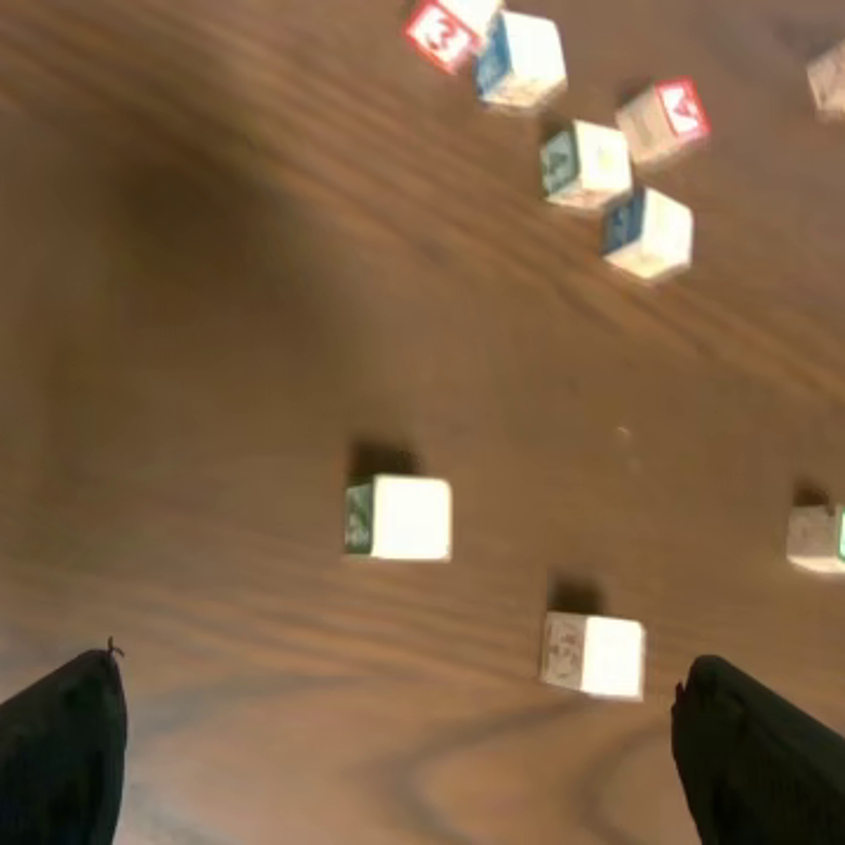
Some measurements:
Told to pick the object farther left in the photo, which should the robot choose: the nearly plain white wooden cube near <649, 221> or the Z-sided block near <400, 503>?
the Z-sided block
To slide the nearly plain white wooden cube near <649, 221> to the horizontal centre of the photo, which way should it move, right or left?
left
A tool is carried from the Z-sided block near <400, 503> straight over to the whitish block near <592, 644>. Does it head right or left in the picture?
right
